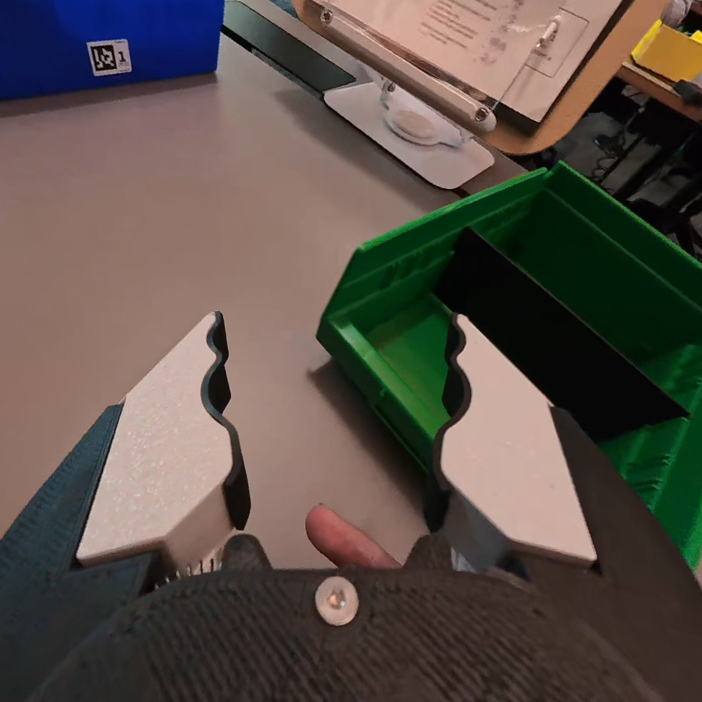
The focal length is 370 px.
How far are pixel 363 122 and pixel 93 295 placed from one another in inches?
16.07

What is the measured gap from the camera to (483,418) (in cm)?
8.5

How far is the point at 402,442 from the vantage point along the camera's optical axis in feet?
0.790

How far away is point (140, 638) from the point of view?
4.6cm

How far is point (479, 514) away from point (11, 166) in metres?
0.417

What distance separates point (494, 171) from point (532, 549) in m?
0.582

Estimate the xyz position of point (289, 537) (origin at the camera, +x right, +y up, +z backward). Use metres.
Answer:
(-0.037, -0.108, -0.215)

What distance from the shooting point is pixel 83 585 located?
5.4 centimetres

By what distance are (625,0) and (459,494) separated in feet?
1.502

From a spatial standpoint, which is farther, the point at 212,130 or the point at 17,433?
the point at 212,130

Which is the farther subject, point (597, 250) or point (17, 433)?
point (597, 250)

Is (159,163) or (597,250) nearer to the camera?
(159,163)

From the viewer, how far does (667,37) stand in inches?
45.48

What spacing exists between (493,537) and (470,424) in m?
0.024

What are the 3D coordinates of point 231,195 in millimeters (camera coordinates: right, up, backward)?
(-116, 151, -348)

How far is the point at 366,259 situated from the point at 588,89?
30.3 cm

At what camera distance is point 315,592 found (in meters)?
0.051

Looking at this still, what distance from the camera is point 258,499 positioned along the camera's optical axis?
22.0cm

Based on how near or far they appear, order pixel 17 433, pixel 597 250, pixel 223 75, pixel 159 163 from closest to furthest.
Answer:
pixel 17 433 → pixel 159 163 → pixel 597 250 → pixel 223 75

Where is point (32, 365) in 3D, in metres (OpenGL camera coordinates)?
(-0.196, -0.009, -0.219)

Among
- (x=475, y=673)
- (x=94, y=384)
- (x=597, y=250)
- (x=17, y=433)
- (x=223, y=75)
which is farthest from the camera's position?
(x=223, y=75)

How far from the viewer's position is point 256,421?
0.244m

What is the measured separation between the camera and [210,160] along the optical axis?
0.366m
